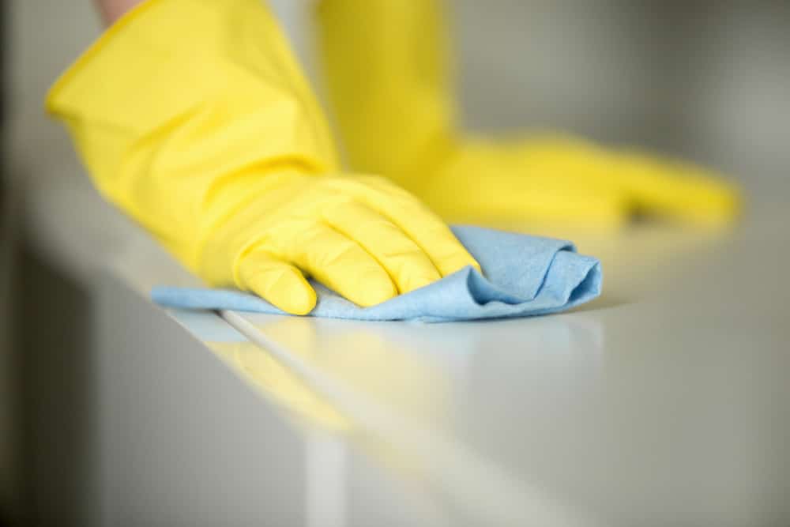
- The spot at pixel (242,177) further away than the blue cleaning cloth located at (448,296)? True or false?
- true
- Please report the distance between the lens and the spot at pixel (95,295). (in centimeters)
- 89.9 centimeters
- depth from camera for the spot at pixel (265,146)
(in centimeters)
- 83.7 centimeters
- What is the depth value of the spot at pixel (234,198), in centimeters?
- 83.2 centimeters
